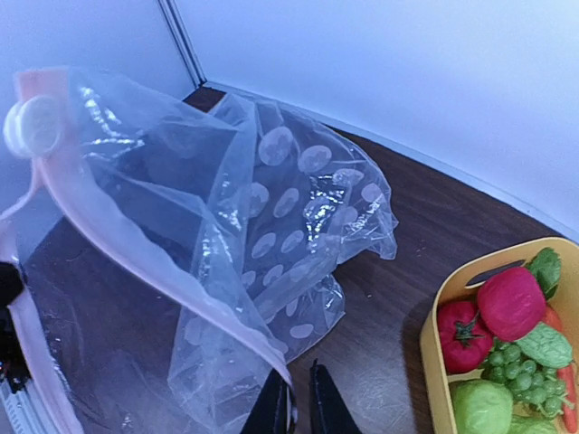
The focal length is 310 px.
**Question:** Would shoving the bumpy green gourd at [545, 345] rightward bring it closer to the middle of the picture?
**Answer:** no

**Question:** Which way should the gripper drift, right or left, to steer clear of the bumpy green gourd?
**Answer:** left

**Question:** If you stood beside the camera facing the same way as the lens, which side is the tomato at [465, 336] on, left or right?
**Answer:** right

